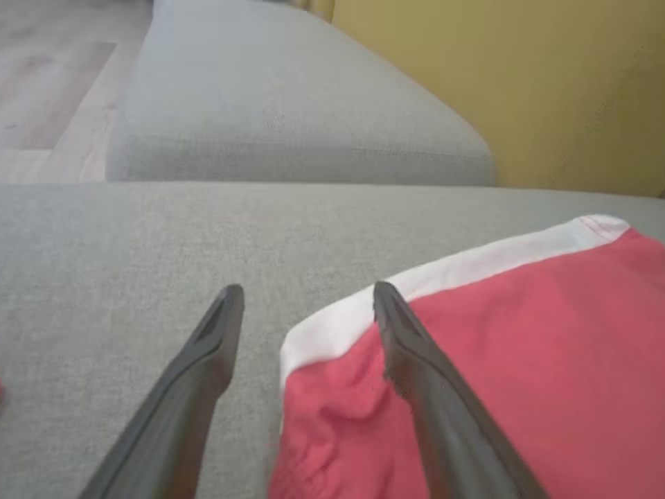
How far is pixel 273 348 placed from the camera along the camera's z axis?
14.0cm

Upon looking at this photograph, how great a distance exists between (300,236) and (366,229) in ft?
0.156

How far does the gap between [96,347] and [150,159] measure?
0.978 ft

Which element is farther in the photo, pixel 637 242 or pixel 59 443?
pixel 637 242

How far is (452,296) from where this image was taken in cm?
16.6

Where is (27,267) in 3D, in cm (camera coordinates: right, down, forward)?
(-14.6, 0.8, 14.8)

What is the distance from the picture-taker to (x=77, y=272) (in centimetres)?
15.1

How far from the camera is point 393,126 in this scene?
0.480 meters

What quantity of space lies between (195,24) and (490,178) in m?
0.655

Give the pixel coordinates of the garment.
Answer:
[556,360]

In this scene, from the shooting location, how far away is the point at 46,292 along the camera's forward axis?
13.9 cm

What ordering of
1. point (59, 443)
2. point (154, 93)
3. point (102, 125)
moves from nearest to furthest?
point (59, 443) < point (154, 93) < point (102, 125)

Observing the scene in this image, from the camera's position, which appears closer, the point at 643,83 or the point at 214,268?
the point at 214,268

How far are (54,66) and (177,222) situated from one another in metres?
1.714

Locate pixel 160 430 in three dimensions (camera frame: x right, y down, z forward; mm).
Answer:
(-31, 33, 57)

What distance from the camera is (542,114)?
0.531m

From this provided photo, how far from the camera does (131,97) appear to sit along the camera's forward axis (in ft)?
1.362

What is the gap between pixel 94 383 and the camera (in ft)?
0.372
